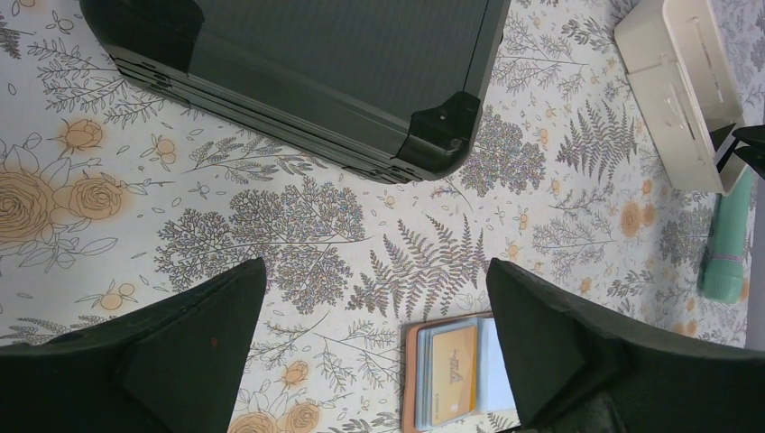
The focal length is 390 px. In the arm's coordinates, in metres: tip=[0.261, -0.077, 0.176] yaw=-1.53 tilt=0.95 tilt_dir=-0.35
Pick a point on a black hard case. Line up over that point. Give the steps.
Black hard case: pixel (298, 72)
Going straight down, the gripper lands at: (280, 241)
Gap right in the picture ≈ -0.015 m, ignoring height (the point only appears right of the landing spot because of the viewpoint)
Gap up in the picture ≈ 0.091 m
Picture right, in the arm's axes = (cos(yaw), sin(yaw)) = (cos(-1.53), sin(-1.53)) = (0.041, -0.999)
Picture up, in the arm's axes = (-sin(yaw), cos(yaw)) = (0.999, 0.041)
Move = gap right · picture right + gap up · picture up = -0.015 · (0.041, -0.999) + 0.091 · (0.999, 0.041) = (0.090, 0.019) m
New position = tip + move = (0.261, -0.077) + (0.090, 0.019) = (0.351, -0.058) m
Length of the move = √(0.090² + 0.019²) = 0.092 m
Lined up to begin with (within 0.02 m)? 0.092 ≥ 0.02, so no
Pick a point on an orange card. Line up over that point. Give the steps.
Orange card: pixel (451, 370)
Going straight down, the gripper lands at: (280, 241)
Gap right in the picture ≈ 0.155 m
Gap up in the picture ≈ -0.126 m
Picture right, in the arm's axes = (cos(yaw), sin(yaw)) = (cos(-1.53), sin(-1.53)) = (0.041, -0.999)
Picture up, in the arm's axes = (-sin(yaw), cos(yaw)) = (0.999, 0.041)
Move = gap right · picture right + gap up · picture up = 0.155 · (0.041, -0.999) + (-0.126) · (0.999, 0.041) = (-0.120, -0.160) m
New position = tip + move = (0.261, -0.077) + (-0.120, -0.160) = (0.141, -0.237) m
Length of the move = √((-0.120)² + (-0.160)²) = 0.200 m
Lined up to begin with (within 0.02 m)? 0.200 ≥ 0.02, so no
